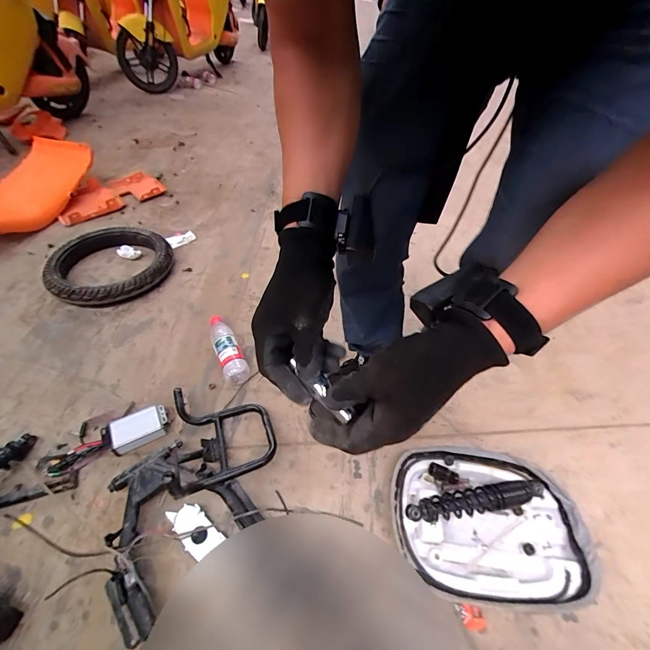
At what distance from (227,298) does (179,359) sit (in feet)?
0.805

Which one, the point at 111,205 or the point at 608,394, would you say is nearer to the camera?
the point at 608,394

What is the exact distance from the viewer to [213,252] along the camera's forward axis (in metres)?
1.238

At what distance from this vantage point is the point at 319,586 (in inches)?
23.39

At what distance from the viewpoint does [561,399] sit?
880mm

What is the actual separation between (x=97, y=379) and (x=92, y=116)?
84.42 inches

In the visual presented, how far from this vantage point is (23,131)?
179.7 centimetres

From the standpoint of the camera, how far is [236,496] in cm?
65.4

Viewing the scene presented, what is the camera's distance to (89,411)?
2.630ft

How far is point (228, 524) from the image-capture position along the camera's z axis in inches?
25.44

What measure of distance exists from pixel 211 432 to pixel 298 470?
0.226 metres

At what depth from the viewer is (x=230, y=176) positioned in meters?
1.616

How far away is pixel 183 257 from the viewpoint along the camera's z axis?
120.9cm

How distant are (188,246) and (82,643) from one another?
1.078 m

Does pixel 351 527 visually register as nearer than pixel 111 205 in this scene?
Yes

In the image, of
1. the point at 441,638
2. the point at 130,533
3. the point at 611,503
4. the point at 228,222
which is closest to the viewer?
the point at 441,638

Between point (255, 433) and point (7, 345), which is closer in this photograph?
point (255, 433)

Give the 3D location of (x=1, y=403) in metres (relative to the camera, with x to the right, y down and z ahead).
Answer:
(-0.791, 0.191, 0.818)

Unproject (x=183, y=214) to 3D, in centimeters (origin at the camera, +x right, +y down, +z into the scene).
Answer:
(-58.3, -45.8, 138.0)

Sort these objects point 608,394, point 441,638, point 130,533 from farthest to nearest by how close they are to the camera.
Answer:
point 608,394 → point 130,533 → point 441,638

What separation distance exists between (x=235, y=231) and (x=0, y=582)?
112.9cm

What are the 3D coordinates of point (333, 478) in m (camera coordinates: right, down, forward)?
(0.019, 0.331, 0.722)

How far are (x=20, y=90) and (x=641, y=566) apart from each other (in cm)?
294.6
